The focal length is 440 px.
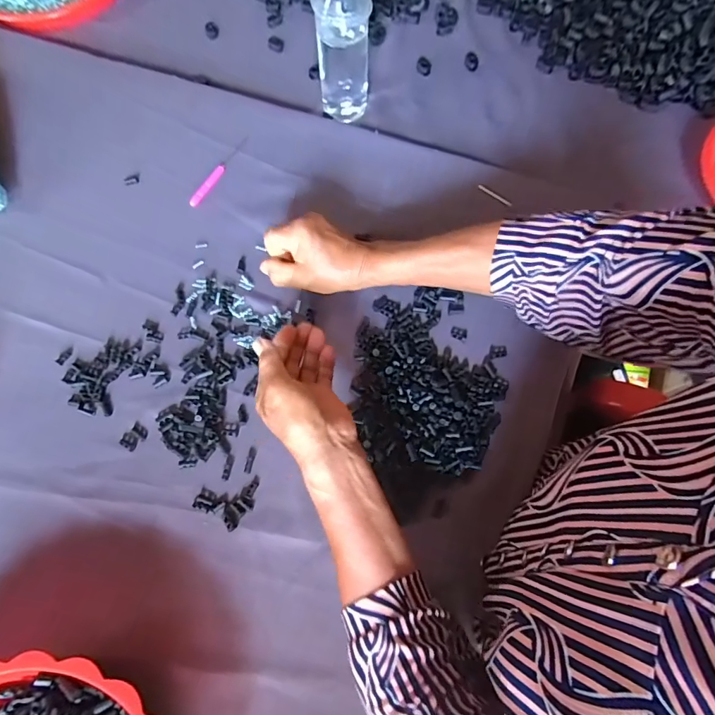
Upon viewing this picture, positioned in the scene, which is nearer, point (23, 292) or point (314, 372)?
point (314, 372)

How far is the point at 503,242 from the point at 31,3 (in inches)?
31.24

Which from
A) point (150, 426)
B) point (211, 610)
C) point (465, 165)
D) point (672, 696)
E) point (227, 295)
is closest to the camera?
point (672, 696)

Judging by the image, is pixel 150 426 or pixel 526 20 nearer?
pixel 150 426

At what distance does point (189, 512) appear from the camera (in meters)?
0.399

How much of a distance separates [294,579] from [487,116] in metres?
0.611

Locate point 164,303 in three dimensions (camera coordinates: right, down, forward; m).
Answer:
(-0.217, -0.056, 0.492)

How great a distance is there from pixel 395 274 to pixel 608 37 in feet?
1.626

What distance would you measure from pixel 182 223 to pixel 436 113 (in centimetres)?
36.5

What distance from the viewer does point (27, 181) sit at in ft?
1.819

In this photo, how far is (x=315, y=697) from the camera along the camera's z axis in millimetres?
339

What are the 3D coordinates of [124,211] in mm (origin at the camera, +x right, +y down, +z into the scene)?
(-284, -173, 546)

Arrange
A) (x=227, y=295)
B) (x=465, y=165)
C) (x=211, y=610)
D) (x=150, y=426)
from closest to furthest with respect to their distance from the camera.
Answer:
(x=211, y=610), (x=150, y=426), (x=227, y=295), (x=465, y=165)

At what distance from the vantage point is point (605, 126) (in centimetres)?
61.0

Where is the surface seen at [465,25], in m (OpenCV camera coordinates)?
(0.153, -0.471, 0.707)

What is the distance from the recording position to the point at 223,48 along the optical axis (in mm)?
677

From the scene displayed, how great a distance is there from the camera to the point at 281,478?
41.2 cm

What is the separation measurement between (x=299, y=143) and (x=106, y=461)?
17.37 inches

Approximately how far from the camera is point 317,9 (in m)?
0.526

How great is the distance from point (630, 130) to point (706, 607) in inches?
24.12

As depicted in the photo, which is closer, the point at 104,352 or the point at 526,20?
the point at 104,352

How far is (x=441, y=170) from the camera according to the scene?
575 millimetres

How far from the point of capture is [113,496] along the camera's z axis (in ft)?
1.329
